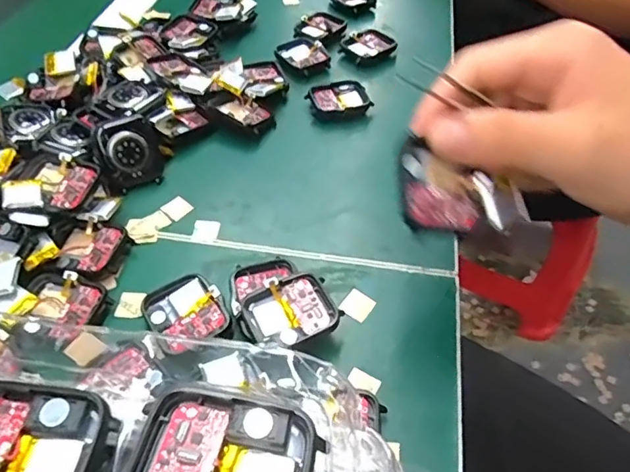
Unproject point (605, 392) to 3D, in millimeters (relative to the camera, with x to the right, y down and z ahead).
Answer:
(568, 307, 976)

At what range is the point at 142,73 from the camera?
14.81 inches

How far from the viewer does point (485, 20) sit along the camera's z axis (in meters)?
0.633

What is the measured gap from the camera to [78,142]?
12.56 inches

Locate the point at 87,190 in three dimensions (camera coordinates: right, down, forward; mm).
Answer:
(-133, -26, 291)

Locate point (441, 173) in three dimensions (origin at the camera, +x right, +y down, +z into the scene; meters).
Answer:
(0.054, -0.027, 0.214)

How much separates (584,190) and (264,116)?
23.3 cm

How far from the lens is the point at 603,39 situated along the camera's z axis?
0.202 metres

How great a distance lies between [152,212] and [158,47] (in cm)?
16.6

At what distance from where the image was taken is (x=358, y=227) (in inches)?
12.23

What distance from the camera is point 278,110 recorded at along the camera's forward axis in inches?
15.23

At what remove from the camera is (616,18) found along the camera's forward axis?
0.495 meters

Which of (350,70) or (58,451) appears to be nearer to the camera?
(58,451)

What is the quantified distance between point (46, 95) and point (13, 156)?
0.072m

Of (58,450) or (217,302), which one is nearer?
(58,450)

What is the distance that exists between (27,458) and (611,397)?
1.094 meters

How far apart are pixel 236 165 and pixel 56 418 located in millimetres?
239

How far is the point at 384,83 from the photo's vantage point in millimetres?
410

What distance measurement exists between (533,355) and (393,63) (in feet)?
2.683

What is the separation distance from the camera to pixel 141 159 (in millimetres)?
323

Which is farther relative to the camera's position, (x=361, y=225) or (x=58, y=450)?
(x=361, y=225)

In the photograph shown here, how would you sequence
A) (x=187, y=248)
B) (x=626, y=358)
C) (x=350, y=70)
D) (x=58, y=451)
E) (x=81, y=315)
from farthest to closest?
(x=626, y=358) → (x=350, y=70) → (x=187, y=248) → (x=81, y=315) → (x=58, y=451)

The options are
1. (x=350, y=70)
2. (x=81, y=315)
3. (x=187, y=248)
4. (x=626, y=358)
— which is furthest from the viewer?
(x=626, y=358)
